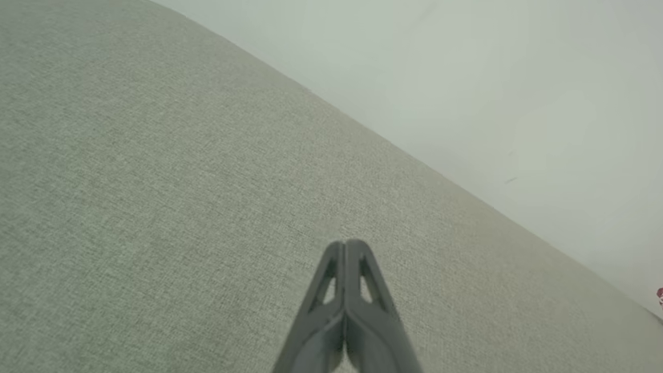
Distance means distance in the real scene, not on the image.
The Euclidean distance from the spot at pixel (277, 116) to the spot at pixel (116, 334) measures 248 millimeters.
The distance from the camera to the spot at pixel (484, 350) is 255 millimeters.
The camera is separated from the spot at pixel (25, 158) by 206 millimeters.
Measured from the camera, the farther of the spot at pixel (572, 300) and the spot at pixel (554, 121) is the spot at pixel (554, 121).
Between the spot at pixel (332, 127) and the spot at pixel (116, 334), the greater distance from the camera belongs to the spot at pixel (332, 127).
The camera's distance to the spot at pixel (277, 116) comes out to 370 millimeters.
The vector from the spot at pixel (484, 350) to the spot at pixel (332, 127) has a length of 259 millimeters.
